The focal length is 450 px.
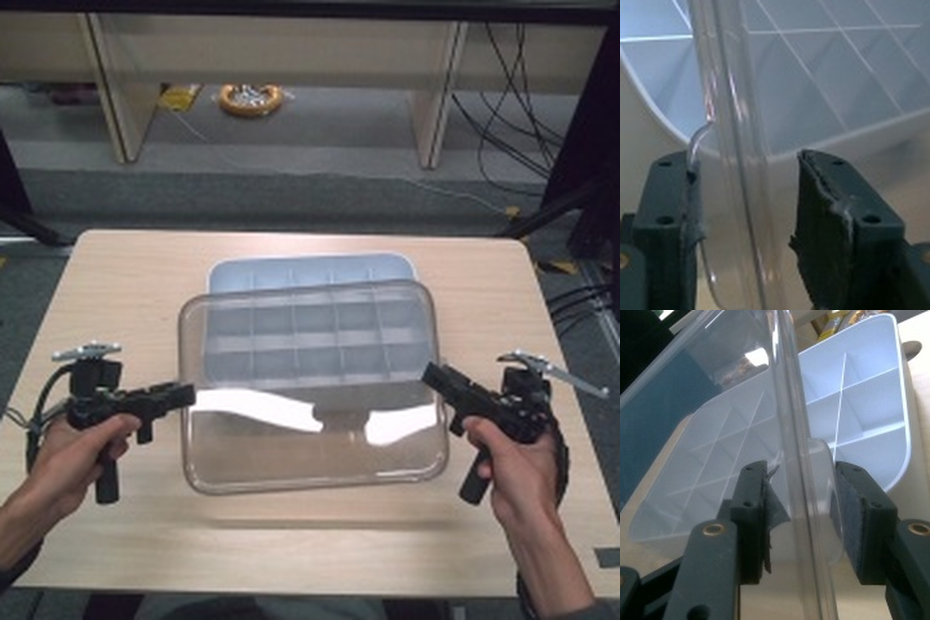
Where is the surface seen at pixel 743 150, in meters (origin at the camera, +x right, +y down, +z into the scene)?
(-0.006, -0.001, 0.087)

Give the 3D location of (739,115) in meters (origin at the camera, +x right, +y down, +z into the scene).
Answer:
(-0.007, -0.008, 0.086)

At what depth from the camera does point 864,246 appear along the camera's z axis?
76 mm

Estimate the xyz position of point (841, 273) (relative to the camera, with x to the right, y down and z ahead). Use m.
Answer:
(0.011, 0.020, 0.080)

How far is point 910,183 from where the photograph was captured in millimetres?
208

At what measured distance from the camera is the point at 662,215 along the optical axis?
7.5 cm

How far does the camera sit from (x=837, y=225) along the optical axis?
0.264 feet

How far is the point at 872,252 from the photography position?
76mm

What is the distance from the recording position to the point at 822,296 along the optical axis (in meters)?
0.088

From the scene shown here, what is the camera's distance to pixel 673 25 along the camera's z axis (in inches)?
10.62

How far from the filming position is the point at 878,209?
8.0 centimetres

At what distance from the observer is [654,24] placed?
0.872ft
